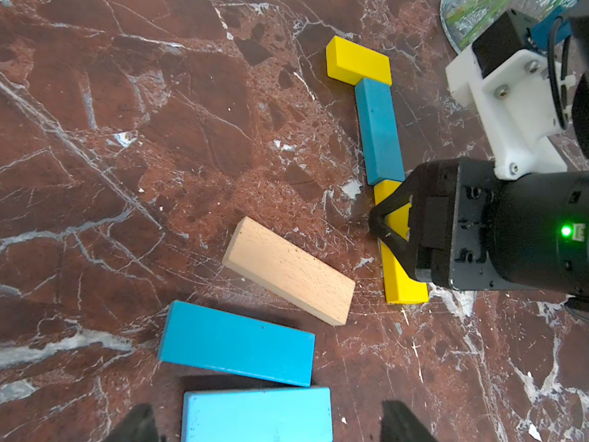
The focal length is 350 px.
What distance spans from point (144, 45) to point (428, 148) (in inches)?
10.46

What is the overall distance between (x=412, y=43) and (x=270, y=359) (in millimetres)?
346

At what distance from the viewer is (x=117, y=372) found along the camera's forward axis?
0.174 m

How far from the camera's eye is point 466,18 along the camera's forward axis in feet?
1.355

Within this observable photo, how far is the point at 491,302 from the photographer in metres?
0.331

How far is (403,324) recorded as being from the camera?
0.274 meters

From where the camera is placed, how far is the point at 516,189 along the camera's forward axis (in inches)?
7.52

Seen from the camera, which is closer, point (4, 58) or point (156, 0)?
point (4, 58)

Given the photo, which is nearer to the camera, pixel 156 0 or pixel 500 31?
pixel 500 31

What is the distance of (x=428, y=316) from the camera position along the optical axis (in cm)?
28.9

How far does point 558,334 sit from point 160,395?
38.2 centimetres

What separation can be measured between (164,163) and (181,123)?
0.103 ft

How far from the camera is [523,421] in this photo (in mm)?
307

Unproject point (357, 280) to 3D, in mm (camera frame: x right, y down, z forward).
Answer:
(46, 42, 265)

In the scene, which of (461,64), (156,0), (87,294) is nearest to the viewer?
(87,294)

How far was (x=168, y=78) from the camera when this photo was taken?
0.234 meters

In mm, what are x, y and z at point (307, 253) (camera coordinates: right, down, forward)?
(7, 21, 233)

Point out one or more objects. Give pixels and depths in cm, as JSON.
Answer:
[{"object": "giraffe", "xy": [377, 131], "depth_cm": 29.9}, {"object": "darker blue block", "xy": [237, 344], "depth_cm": 19.3}, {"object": "tan block", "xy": [290, 269], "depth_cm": 22.3}, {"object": "yellow head block", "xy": [358, 59], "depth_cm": 31.3}, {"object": "light-blue block", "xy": [256, 423], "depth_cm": 18.7}]
